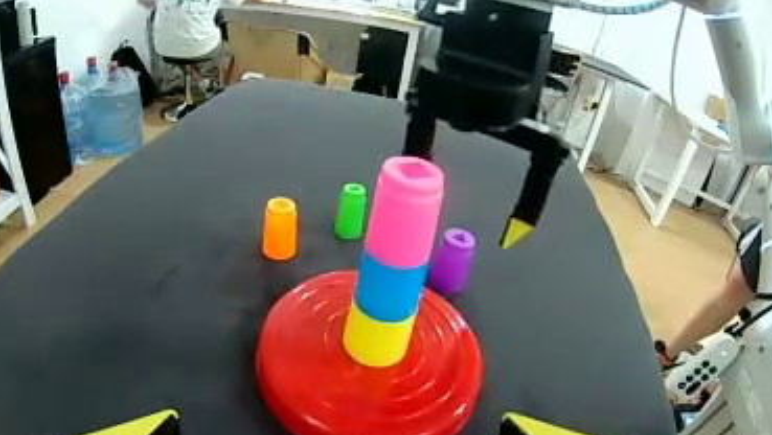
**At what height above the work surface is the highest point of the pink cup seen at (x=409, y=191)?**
It reaches 0.167 m.

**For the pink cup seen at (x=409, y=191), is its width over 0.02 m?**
yep

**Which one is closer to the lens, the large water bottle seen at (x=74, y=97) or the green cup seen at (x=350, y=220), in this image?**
I'd say the green cup.

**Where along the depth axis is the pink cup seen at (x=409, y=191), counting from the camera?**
About 0.227 m from the camera.

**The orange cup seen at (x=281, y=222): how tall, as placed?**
It's 0.049 m tall.

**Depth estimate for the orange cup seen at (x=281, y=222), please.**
The depth is 0.403 m.

